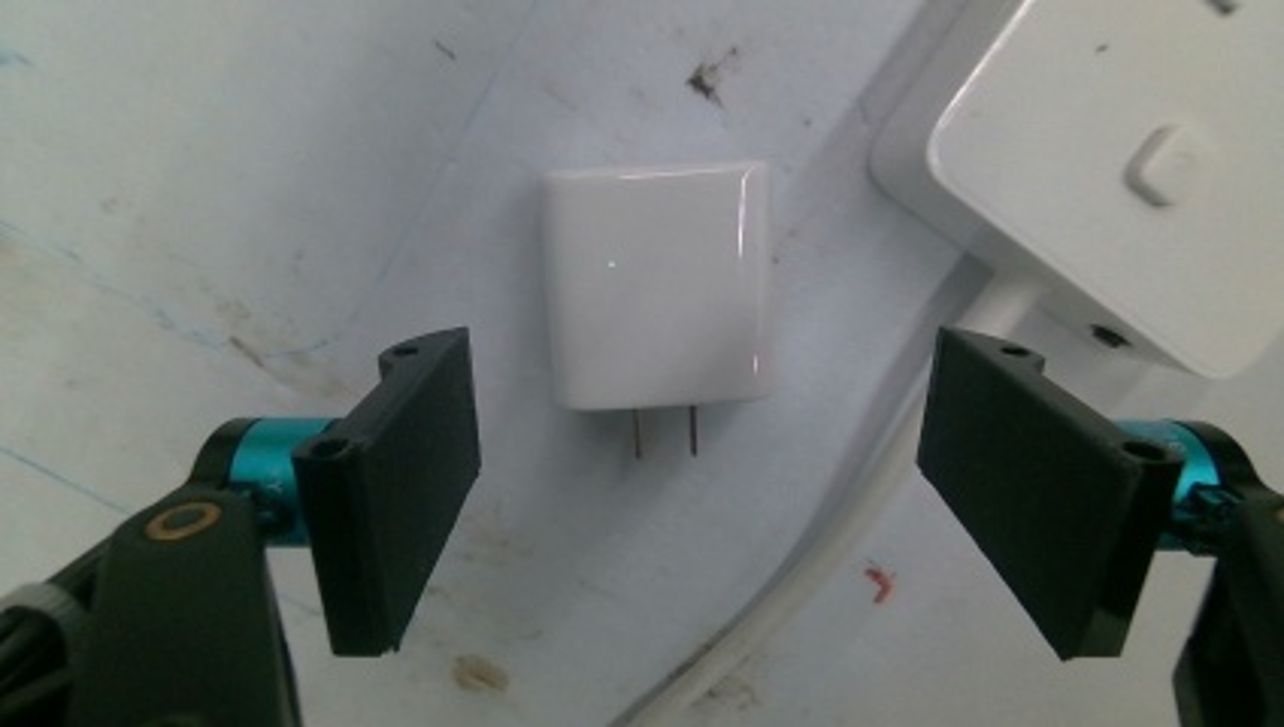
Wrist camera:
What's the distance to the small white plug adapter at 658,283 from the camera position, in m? 0.143
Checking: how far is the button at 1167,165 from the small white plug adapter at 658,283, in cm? 9.9
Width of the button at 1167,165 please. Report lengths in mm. 14
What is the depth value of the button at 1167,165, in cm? 12.3
